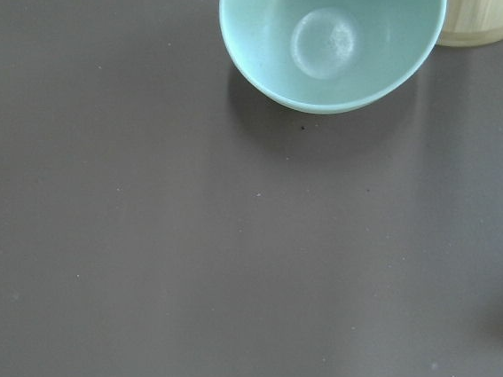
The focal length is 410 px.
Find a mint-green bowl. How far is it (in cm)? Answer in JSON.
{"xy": [321, 55], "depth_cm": 29.4}
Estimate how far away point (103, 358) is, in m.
0.308
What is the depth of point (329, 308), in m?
0.288
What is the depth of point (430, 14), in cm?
24.2
